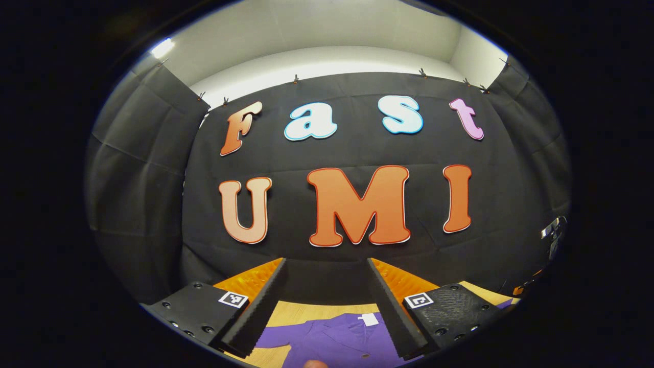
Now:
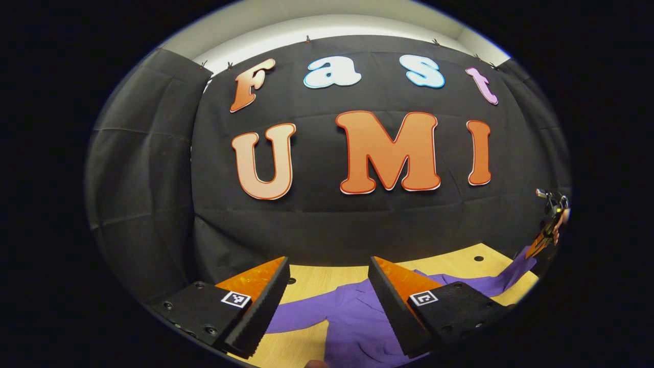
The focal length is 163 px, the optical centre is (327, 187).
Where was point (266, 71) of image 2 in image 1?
[254, 116]
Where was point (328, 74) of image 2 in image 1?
[307, 125]
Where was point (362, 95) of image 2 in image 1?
[335, 148]
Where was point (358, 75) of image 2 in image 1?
[334, 126]
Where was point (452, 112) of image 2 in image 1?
[428, 160]
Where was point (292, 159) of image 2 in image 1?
[268, 211]
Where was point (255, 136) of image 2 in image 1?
[238, 184]
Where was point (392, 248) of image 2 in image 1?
[359, 293]
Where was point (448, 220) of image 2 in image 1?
[421, 268]
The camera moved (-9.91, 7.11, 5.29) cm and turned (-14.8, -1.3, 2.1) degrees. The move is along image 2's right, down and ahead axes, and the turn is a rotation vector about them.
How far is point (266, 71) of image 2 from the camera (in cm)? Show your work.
Same point in image 1: (254, 116)
Lens distortion: too large to triangulate
Depth ≈ 60.4 cm
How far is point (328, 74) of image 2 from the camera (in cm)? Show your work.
Same point in image 1: (307, 125)
Lens distortion: too large to triangulate
Depth ≈ 55.5 cm
